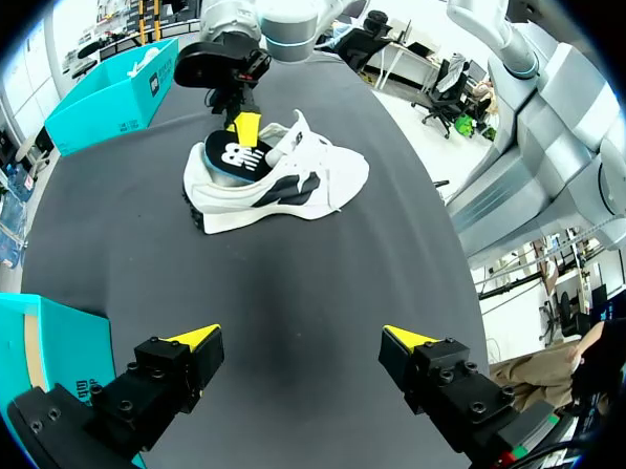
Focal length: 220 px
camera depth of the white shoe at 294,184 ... 275 mm.
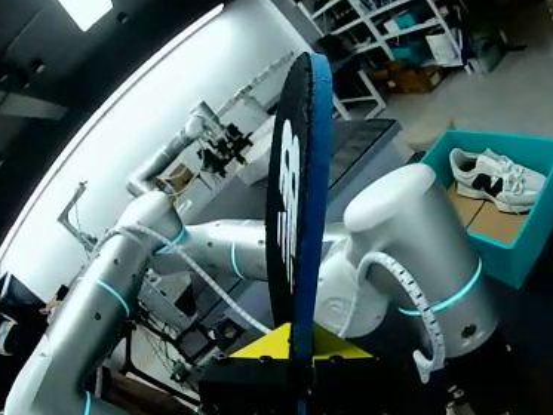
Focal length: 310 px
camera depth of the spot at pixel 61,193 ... 4007 mm.
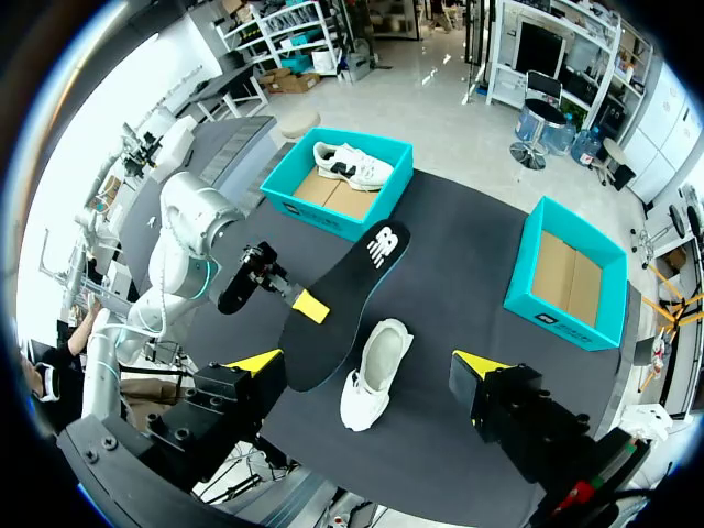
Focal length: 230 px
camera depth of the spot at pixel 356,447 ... 473 mm.
